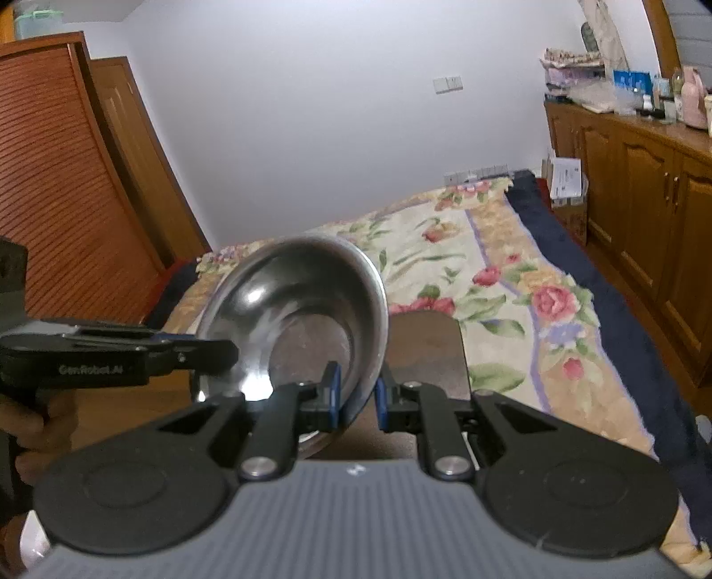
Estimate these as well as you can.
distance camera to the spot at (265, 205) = 2.17 meters.
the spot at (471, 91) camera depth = 1.58 meters.
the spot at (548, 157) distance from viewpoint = 1.63 meters.
